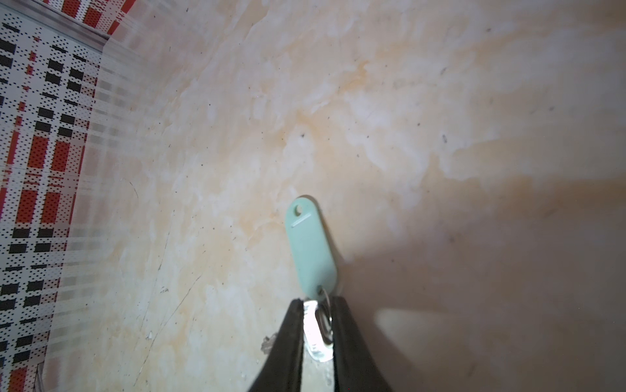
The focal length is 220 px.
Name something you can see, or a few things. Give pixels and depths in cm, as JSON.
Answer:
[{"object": "keys", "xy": [311, 247], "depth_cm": 11.1}]

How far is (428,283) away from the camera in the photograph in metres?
0.08

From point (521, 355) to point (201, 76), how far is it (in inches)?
10.66

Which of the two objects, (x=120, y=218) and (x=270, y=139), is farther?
(x=120, y=218)

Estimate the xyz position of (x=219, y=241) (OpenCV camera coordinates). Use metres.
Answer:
(-0.070, 0.034, 0.159)

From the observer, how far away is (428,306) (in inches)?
3.17

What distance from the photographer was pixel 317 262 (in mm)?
108

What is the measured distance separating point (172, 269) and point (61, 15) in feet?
2.36

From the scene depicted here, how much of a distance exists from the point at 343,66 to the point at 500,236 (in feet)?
0.33

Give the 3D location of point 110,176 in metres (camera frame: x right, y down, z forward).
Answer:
(-0.334, -0.023, 0.355)

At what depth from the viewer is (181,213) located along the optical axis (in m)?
0.20

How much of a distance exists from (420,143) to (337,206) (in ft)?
0.14

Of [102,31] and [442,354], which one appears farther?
[102,31]

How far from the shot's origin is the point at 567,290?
0.203 feet

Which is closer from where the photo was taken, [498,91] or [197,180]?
[498,91]

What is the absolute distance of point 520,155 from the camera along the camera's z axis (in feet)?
0.23

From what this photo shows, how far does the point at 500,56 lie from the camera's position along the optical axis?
0.254 ft

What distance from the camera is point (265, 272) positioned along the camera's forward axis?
0.424 ft
